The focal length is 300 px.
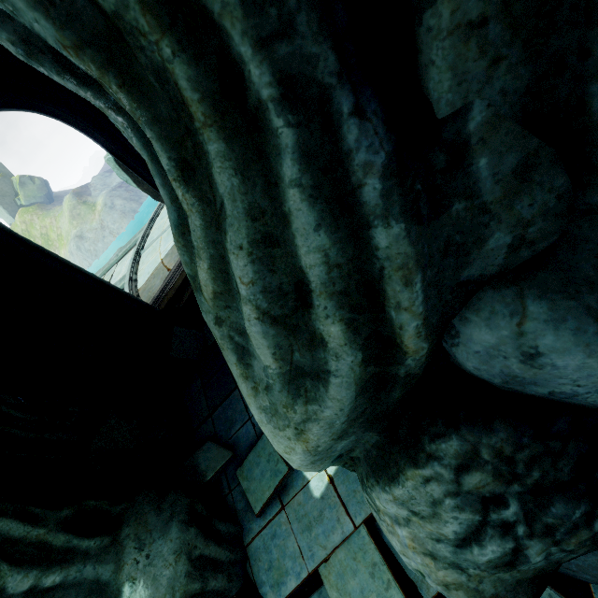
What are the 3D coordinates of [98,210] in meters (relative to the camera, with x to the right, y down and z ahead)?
(-32.97, -14.53, 49.19)

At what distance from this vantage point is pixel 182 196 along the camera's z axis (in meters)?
1.15

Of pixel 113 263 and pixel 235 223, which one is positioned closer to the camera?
pixel 235 223

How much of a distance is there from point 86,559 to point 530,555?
171 inches

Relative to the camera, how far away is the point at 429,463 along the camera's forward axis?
1.25 meters

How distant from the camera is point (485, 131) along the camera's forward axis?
78cm

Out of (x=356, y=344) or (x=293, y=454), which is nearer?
(x=356, y=344)

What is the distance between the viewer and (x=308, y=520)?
3838 millimetres

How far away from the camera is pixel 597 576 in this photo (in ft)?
6.86

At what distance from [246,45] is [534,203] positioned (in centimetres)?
89

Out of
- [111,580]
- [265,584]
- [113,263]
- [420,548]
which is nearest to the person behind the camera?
[420,548]

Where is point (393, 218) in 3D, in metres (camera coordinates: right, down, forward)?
(0.28, -0.24, 0.89)

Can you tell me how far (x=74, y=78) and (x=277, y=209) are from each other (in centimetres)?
84

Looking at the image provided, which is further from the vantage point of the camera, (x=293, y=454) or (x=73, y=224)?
(x=73, y=224)

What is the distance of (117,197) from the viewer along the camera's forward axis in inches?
1916

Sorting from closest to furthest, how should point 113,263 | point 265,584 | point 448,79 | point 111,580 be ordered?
point 448,79, point 111,580, point 265,584, point 113,263

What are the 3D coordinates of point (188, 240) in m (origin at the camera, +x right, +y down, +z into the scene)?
(-0.51, -0.27, 1.37)

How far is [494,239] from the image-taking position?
2.99ft

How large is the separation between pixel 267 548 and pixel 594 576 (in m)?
3.43

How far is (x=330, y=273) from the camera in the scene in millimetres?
1063

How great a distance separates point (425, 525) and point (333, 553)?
2924 mm

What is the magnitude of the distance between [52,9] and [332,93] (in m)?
0.76

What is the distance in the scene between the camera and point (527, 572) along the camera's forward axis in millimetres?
1367
